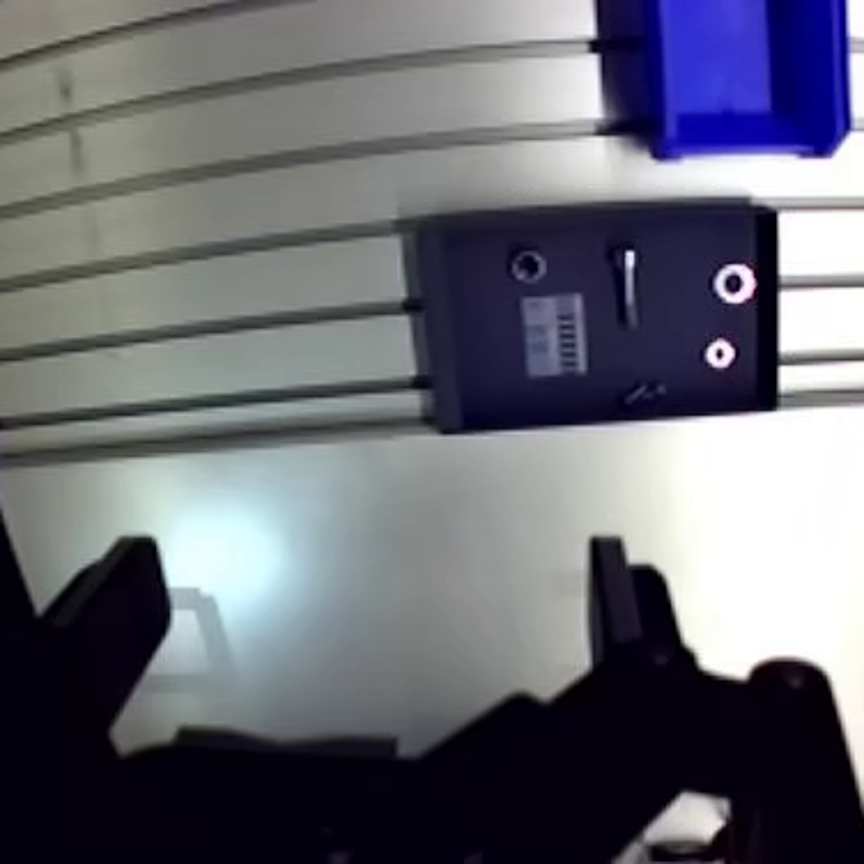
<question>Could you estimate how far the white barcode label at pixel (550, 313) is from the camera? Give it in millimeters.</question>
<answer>Looks like 529 mm.</answer>
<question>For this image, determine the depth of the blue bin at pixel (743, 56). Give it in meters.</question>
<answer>Roughly 0.473 m from the viewpoint.</answer>
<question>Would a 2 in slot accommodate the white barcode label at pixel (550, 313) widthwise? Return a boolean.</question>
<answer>true</answer>
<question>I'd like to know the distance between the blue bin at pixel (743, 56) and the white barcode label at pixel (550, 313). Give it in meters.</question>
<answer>Somewhere around 0.197 m.</answer>
